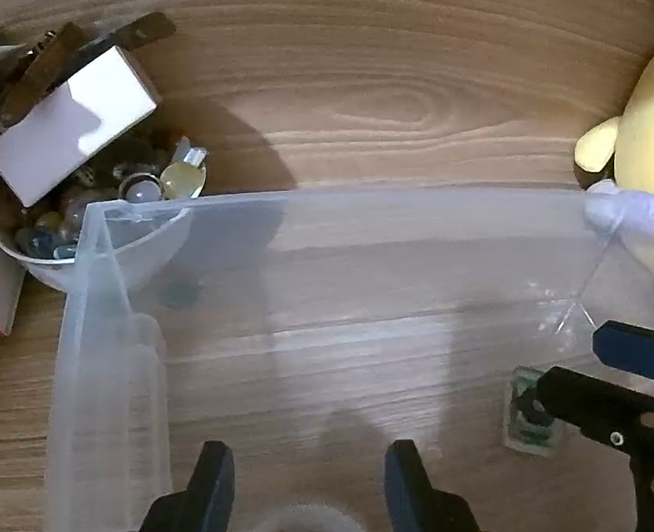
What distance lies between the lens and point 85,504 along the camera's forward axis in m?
0.093

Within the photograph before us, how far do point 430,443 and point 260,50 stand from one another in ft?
0.710

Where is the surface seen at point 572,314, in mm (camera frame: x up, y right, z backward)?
(-25, 143, -254)

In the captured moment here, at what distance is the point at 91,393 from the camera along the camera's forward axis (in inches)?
4.62

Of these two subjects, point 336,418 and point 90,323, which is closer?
point 90,323

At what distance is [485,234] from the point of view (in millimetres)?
211

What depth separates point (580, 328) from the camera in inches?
9.70

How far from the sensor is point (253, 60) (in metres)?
0.249

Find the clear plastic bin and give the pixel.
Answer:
(124, 328)

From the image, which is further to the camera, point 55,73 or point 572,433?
point 572,433

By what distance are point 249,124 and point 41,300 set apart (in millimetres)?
154

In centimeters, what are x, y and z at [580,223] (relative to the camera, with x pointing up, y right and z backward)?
(2.5, 12.9, -22.2)

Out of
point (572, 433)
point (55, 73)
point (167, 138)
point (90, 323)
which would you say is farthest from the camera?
point (167, 138)

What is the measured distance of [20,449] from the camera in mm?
163

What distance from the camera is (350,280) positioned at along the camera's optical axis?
0.695ft

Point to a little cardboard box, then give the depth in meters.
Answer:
[74,126], 0.173 meters

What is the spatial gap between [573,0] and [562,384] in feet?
0.860

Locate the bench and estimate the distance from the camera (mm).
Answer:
(389, 86), 280 mm

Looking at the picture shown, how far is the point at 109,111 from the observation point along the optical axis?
17.6 centimetres

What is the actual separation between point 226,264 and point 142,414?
0.222 ft
